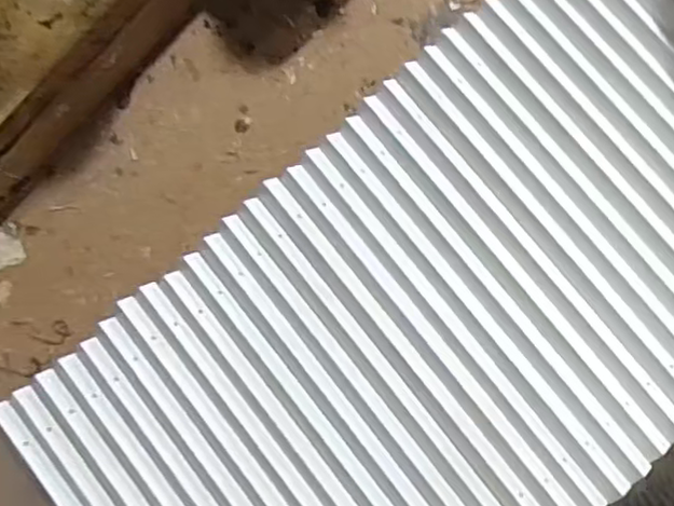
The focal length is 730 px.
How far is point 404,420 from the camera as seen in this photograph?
1.477ft

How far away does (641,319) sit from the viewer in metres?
0.430

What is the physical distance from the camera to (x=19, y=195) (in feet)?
1.958

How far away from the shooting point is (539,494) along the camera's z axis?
0.425m

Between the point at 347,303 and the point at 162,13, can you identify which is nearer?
the point at 347,303

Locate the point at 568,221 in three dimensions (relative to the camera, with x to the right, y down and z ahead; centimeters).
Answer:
(14.7, -2.0, 44.8)

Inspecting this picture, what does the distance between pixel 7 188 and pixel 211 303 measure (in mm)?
203

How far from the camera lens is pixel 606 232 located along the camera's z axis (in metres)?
0.442

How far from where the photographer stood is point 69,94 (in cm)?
57.4

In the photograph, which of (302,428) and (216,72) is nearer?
(302,428)

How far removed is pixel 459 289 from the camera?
458mm

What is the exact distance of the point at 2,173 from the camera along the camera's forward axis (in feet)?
1.875

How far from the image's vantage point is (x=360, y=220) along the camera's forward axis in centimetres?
47.8

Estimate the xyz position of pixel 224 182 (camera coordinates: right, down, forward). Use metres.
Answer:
(-0.083, -0.053, 0.593)

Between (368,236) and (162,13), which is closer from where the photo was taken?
(368,236)

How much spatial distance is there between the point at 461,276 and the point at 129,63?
1.021 ft

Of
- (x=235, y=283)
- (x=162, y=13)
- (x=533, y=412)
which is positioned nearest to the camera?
(x=533, y=412)

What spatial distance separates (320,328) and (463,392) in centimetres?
9.8

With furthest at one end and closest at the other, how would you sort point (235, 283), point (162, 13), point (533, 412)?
point (162, 13) > point (235, 283) > point (533, 412)

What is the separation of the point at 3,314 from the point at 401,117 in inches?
13.23

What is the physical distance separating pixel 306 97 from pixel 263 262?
0.171 m

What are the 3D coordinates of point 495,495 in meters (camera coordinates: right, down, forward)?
(0.097, 0.148, 0.430)

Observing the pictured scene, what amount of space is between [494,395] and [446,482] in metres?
0.061
